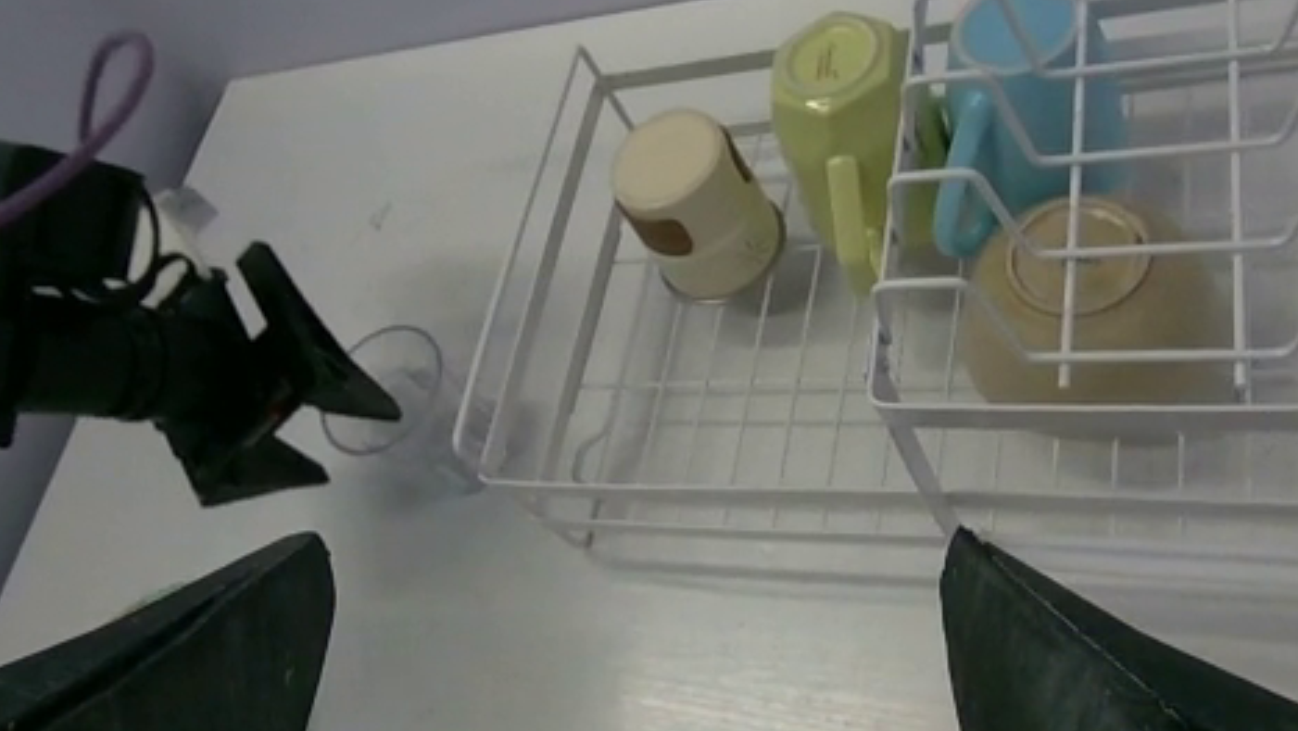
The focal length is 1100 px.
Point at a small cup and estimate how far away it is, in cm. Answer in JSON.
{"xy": [693, 204], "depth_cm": 55.0}
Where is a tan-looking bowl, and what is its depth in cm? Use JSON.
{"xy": [1132, 301], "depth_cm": 45.3}
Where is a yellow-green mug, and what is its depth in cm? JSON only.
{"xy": [835, 70], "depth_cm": 50.2}
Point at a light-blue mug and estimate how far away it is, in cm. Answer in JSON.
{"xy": [985, 45], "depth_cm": 48.4}
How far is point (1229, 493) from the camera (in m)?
0.50
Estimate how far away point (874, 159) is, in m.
0.51
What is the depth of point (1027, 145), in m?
0.47
